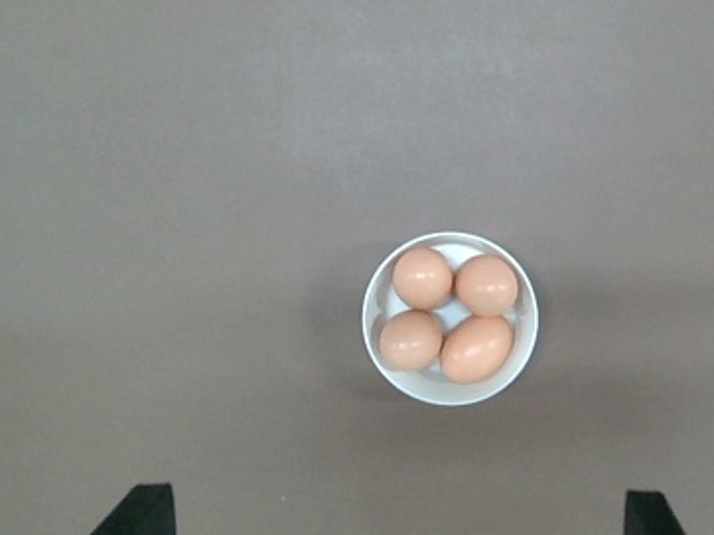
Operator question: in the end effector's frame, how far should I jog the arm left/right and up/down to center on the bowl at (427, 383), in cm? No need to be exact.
It's 1 centimetre left and 9 centimetres down in the gripper's frame.
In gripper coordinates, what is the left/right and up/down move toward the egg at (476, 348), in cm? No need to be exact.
The sideways and vertical offset from the gripper's axis to the egg at (476, 348) is 3 centimetres right and 6 centimetres down.
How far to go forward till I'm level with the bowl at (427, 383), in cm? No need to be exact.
The bowl at (427, 383): 35 centimetres.
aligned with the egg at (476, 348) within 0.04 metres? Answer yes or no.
no
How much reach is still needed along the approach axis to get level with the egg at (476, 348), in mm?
Around 339 millimetres forward.
